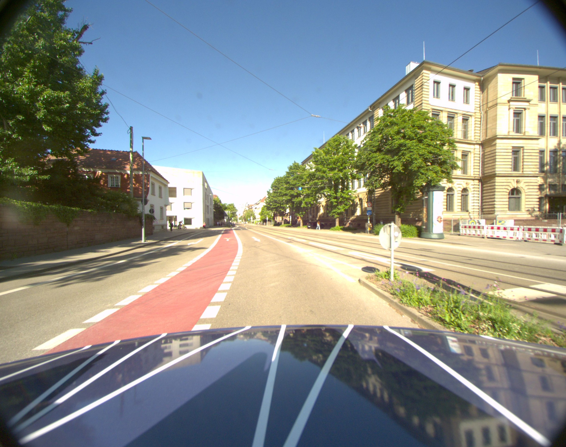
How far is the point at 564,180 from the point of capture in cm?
2492

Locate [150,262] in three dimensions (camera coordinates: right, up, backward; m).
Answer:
(-6.10, -1.69, -9.04)

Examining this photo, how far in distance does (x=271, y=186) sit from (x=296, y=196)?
17.5 m

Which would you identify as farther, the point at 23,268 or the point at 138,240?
the point at 138,240

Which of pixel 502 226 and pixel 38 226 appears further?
pixel 502 226

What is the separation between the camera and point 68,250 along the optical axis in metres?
11.5

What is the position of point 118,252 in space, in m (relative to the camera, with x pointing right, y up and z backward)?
(-9.76, -1.60, -11.74)

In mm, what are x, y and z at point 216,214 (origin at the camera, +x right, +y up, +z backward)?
(-26897, 4683, -79466)

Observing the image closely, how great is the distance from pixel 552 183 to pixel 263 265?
39.1 meters

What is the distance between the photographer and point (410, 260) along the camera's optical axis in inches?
321

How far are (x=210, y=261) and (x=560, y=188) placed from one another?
4135cm

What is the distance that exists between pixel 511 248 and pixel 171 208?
172 ft

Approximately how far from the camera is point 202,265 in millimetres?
8132

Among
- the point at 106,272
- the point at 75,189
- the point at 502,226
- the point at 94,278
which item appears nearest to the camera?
the point at 94,278

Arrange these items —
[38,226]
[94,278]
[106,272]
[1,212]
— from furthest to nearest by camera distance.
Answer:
1. [38,226]
2. [1,212]
3. [106,272]
4. [94,278]

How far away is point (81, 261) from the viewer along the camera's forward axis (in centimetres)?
928

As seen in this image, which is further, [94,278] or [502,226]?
[502,226]

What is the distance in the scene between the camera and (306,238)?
18846 mm

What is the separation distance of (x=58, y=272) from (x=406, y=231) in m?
22.7

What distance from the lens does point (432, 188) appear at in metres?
16.3

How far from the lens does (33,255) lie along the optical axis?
9.56 m

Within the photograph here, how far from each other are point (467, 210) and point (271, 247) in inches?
1090

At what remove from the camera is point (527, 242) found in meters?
15.0
